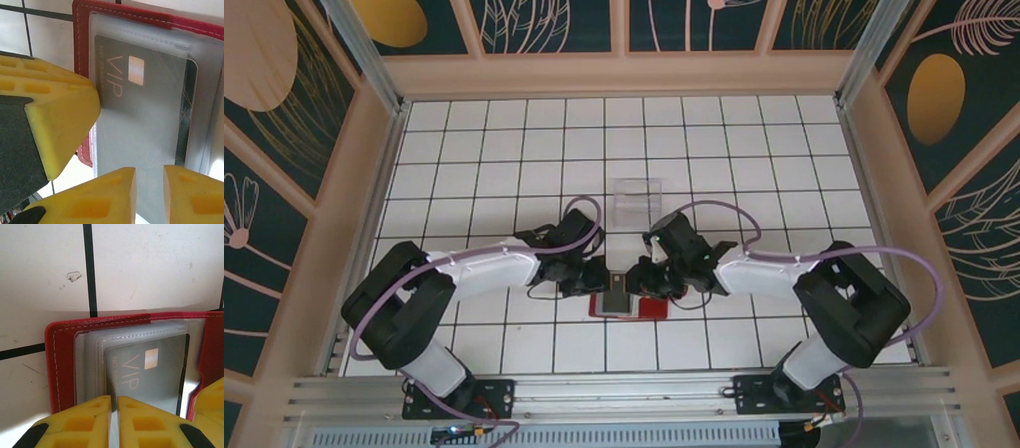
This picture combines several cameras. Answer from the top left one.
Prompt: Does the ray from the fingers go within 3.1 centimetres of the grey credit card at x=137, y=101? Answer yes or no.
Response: yes

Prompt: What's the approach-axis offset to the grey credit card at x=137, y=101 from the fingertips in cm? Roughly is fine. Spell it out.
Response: three centimetres

